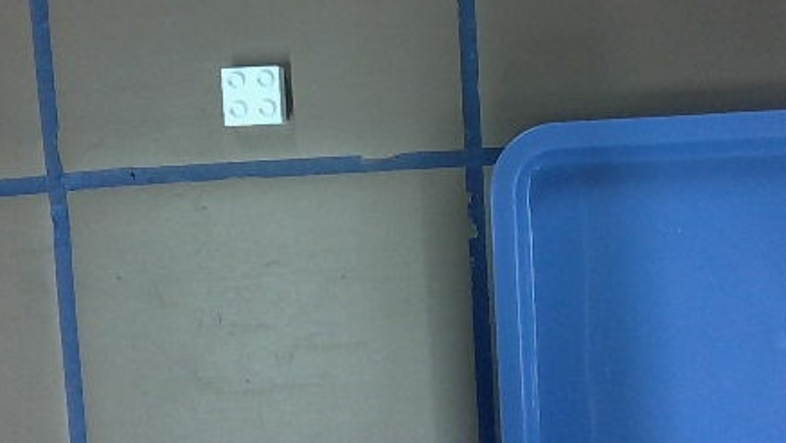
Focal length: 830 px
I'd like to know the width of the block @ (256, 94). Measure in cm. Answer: 3.9 centimeters wide.
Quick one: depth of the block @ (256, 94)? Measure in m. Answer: The camera is 0.475 meters from the block @ (256, 94).
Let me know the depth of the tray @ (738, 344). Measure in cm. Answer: Looks like 48.2 centimeters.
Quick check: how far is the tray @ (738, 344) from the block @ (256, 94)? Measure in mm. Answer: ~312 millimeters
